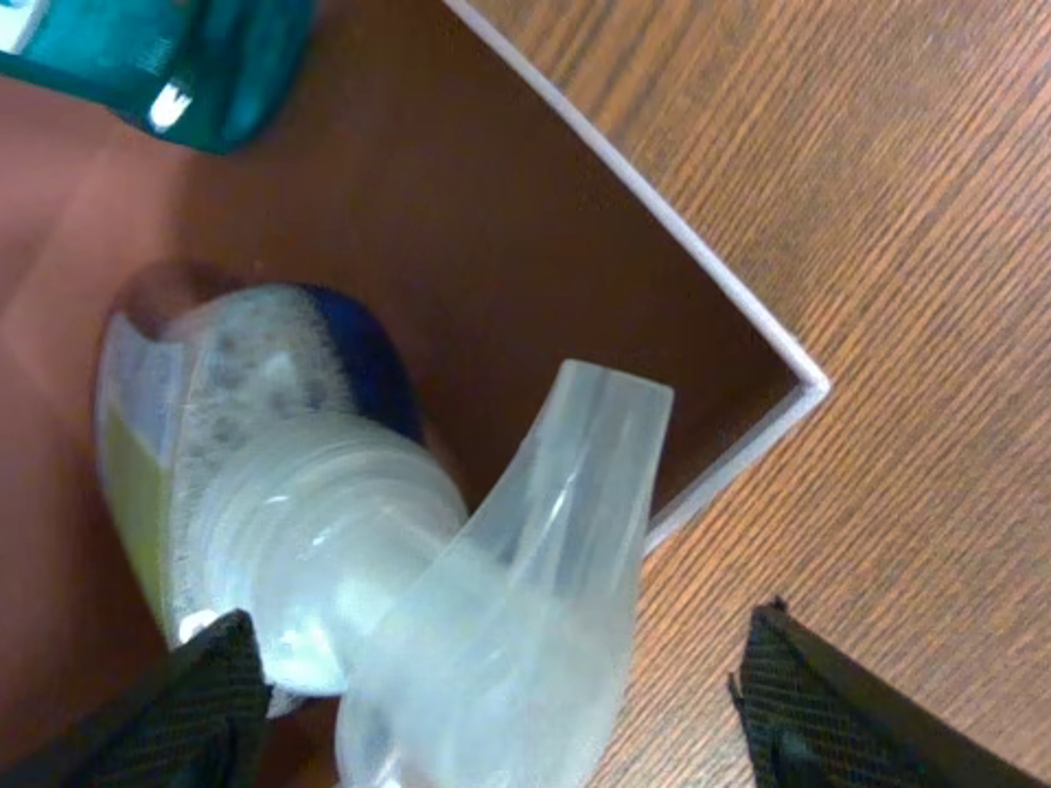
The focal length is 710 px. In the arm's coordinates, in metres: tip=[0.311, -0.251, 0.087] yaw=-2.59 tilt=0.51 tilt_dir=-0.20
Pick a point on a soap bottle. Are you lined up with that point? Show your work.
Soap bottle: at (187, 62)
Spot straight below the gripper: (500, 646)
Gap right in the image ≈ -0.103 m
Gap up in the image ≈ 0.103 m
Image right, in the arm's axes = (cos(yaw), sin(yaw)) = (cos(-2.59), sin(-2.59)) = (-0.852, -0.524)
Image up, in the arm's axes = (-sin(yaw), cos(yaw)) = (0.524, -0.852)
Move = gap right × image right + gap up × image up = -0.103 × (-0.852, -0.524) + 0.103 × (0.524, -0.852) = (0.142, -0.034) m
Goal = tip + move = (0.311, -0.251) + (0.142, -0.034) = (0.453, -0.285) m
Distance to move = √(0.142² + (-0.034)²) = 0.146 m
Lined up (within 0.02 m)? 0.146 ≥ 0.02, so no
